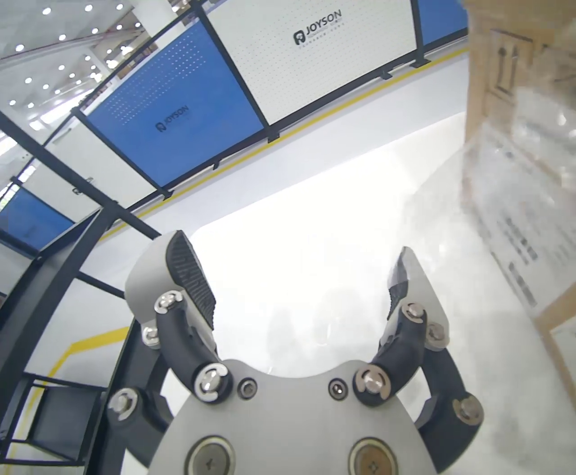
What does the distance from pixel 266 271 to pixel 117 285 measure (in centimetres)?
218.2

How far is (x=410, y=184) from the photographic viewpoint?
257 mm

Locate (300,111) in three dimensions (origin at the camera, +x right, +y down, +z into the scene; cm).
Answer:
(6.5, -124.0, 208.0)

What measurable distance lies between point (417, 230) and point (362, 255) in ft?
0.196

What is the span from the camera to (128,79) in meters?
1.729

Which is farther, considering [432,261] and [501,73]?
[432,261]

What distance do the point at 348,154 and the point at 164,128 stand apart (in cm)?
183.2

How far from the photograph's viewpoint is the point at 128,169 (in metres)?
2.301

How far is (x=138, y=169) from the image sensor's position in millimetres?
2336

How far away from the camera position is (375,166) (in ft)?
0.990

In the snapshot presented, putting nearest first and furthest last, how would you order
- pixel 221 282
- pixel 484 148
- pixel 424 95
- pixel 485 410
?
pixel 485 410 → pixel 484 148 → pixel 221 282 → pixel 424 95

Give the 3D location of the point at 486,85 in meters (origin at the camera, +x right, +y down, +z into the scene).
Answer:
(0.114, -0.090, 0.115)

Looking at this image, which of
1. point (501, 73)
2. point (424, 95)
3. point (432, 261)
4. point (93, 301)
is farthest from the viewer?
point (93, 301)

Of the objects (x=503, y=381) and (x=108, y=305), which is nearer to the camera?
(x=503, y=381)

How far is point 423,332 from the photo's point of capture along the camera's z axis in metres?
0.077

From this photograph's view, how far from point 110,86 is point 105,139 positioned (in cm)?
53.0

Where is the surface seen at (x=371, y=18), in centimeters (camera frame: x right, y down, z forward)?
(60.8, -174.0, 157.8)

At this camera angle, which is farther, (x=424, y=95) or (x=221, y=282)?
(x=424, y=95)

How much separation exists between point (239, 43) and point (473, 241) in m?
2.224

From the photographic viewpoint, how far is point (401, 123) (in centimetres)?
144.1

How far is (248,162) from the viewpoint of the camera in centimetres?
215.4

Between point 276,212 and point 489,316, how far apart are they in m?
0.275

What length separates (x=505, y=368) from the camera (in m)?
0.129
